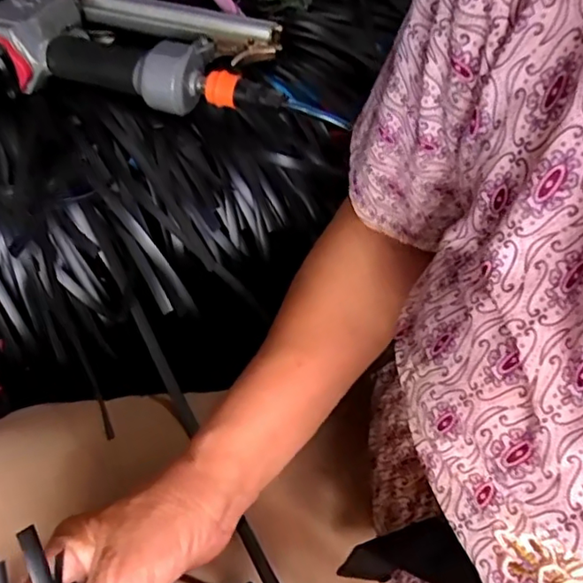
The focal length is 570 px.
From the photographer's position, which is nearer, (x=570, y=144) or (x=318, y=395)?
(x=570, y=144)

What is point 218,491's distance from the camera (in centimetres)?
31.2

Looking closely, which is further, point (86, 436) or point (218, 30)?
point (218, 30)

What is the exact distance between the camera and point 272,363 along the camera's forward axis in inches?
13.43

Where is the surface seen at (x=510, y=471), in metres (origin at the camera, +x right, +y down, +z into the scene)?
(0.079, 0.065, 0.214)

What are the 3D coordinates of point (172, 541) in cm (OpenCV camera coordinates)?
(-6.0, 12.7, 28.9)

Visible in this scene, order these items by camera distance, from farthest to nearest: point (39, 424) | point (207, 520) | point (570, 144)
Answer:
point (39, 424)
point (207, 520)
point (570, 144)

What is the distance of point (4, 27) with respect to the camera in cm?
45.0

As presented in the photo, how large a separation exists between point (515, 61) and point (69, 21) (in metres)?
0.45

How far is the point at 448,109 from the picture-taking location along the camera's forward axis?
0.24 m

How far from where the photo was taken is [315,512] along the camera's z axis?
0.39m

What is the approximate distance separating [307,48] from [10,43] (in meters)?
0.26

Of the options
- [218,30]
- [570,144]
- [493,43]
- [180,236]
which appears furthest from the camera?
[218,30]

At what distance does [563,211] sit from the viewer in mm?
197

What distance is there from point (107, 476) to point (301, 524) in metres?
0.13

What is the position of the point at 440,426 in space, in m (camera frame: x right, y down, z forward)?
(0.061, 0.056, 0.243)

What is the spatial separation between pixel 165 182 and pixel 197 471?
25.1cm

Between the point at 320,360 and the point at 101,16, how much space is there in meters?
0.41

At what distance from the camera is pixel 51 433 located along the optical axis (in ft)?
1.22

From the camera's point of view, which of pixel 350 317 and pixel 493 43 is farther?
pixel 350 317

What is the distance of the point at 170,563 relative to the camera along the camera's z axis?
0.29 meters

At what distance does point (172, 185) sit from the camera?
0.47 m

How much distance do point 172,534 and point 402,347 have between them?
14.9cm
